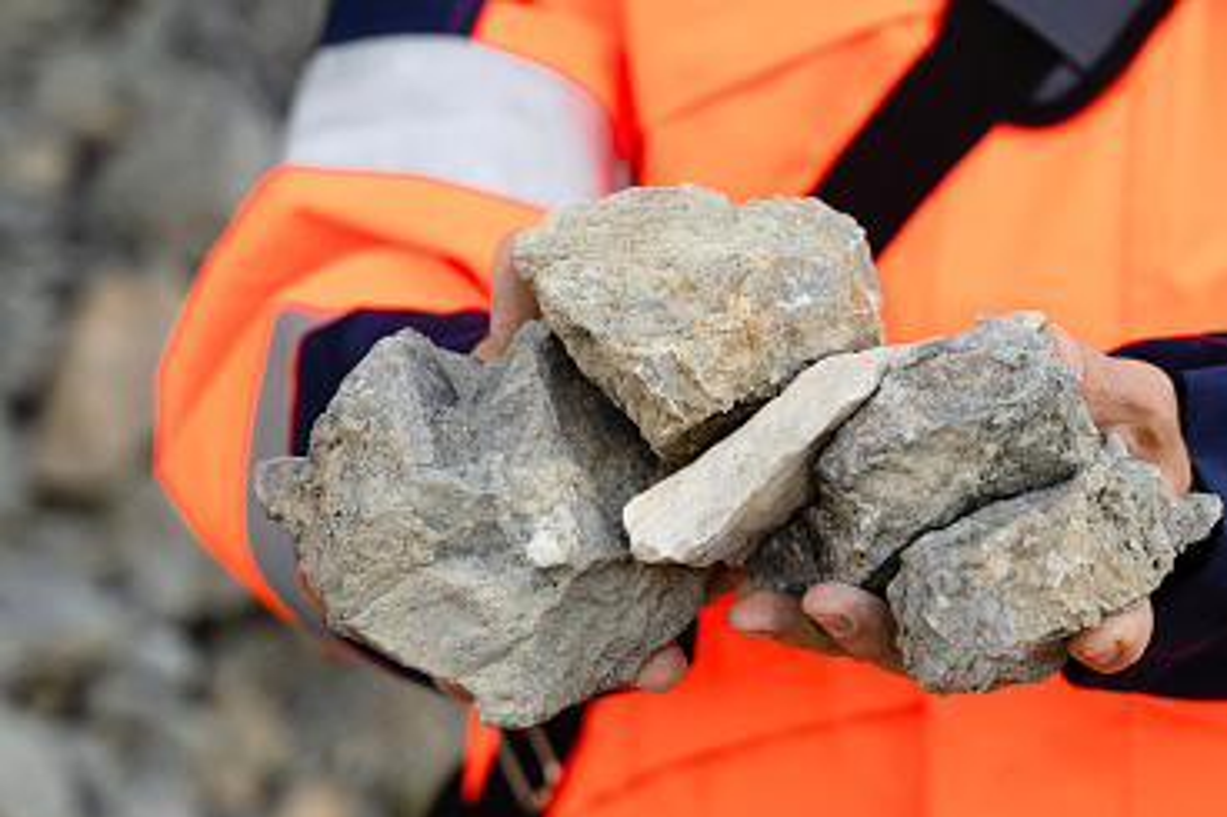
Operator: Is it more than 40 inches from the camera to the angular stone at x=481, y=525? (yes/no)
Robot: no
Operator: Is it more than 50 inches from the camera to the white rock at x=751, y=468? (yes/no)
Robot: no
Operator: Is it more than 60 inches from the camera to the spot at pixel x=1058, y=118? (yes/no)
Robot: no
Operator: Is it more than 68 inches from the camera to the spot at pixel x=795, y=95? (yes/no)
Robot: no
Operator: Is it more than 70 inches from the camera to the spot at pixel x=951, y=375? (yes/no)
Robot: no
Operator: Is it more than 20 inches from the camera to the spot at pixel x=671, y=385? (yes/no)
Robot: yes
